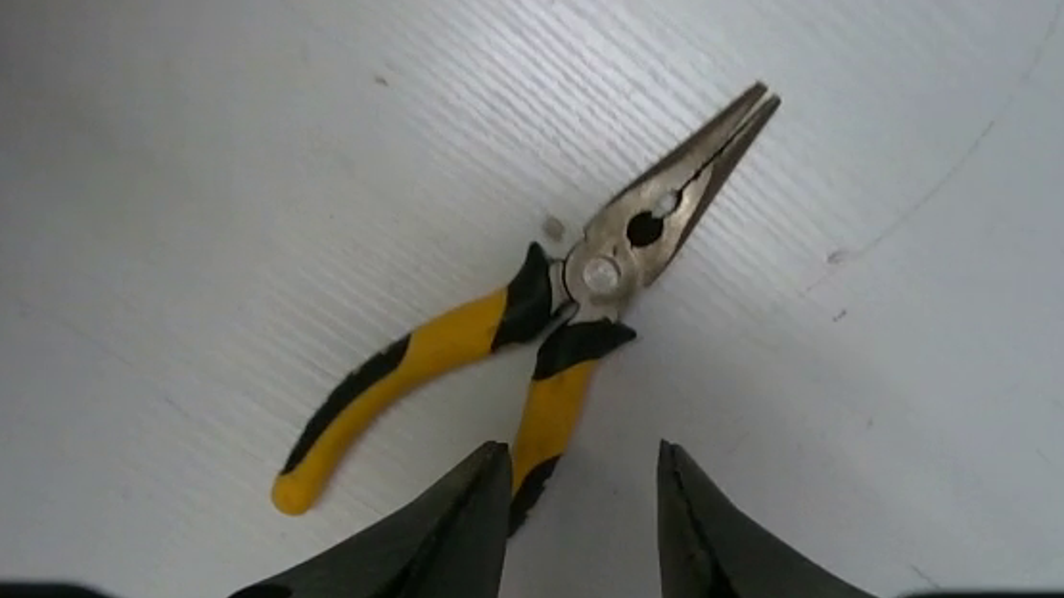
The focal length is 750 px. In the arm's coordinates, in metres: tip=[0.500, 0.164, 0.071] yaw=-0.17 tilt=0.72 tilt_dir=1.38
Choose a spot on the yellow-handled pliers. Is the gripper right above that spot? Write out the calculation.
Yellow-handled pliers: at (547, 317)
Spot straight below the gripper: (586, 407)
Gap right in the picture ~ -0.010 m
Gap up in the picture ~ 0.024 m
Picture right, in the arm's axes = (cos(yaw), sin(yaw)) = (cos(-0.17), sin(-0.17)) = (0.986, -0.169)
Picture up, in the arm's axes = (-sin(yaw), cos(yaw)) = (0.169, 0.986)
Move = gap right * picture right + gap up * picture up = -0.010 * (0.986, -0.169) + 0.024 * (0.169, 0.986) = (-0.006, 0.025) m
Goal = tip + move = (0.500, 0.164) + (-0.006, 0.025) = (0.494, 0.189) m
Distance to move = sqrt((-0.006)**2 + 0.025**2) = 0.026 m
Lined up (within 0.02 m)? 0.026 >= 0.02, so no
